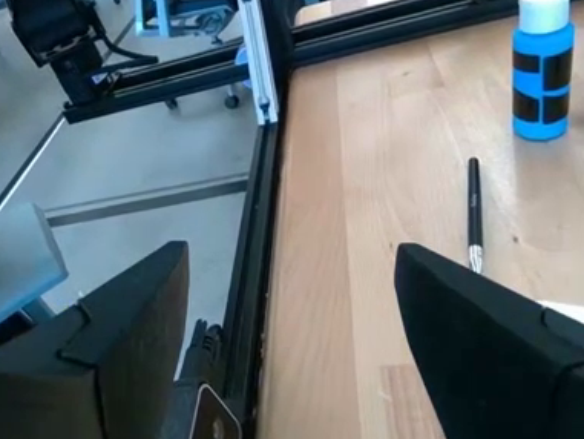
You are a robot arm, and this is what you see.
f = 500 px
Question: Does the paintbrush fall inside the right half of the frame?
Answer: yes

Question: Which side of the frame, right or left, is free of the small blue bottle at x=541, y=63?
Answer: left

